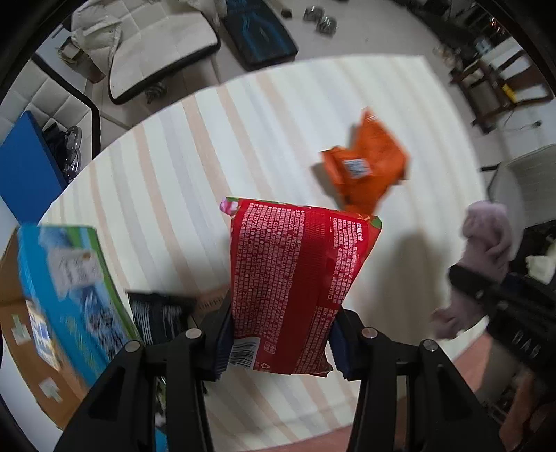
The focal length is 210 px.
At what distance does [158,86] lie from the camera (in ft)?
2.50

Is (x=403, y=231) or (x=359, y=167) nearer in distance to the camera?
(x=359, y=167)

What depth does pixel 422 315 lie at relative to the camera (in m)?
0.20

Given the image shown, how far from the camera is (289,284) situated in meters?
0.08

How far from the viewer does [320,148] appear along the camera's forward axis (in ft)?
0.62

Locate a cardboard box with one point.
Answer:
(14, 313)

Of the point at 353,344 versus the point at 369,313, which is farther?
the point at 369,313

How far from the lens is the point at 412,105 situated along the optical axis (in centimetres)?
19.0

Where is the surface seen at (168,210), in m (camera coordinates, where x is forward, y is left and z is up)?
(0.184, 0.108, 0.024)

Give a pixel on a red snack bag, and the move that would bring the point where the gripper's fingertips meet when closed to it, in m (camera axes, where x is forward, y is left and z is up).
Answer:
(295, 278), offset (-0.050, -0.006, 0.018)

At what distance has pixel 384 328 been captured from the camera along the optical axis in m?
0.20

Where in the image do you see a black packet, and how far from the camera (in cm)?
[156,313], 16.5 cm

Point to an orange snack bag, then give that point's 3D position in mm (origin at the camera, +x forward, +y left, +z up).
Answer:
(367,167), at (151, -68, 53)

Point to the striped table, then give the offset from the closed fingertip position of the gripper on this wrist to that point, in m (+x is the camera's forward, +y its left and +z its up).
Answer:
[174, 167], offset (0.051, 0.103, 0.101)

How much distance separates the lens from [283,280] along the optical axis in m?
0.08

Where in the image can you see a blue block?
(28, 167)

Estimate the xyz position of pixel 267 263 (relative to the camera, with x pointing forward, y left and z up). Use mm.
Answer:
(81, 5, -10)

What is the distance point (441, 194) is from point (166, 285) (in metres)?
0.32

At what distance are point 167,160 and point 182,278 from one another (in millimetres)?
117

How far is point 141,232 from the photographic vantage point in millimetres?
183

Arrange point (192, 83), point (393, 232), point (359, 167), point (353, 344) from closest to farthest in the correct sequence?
point (353, 344), point (359, 167), point (393, 232), point (192, 83)

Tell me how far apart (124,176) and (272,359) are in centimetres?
22.4

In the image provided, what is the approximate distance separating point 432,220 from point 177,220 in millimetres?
271
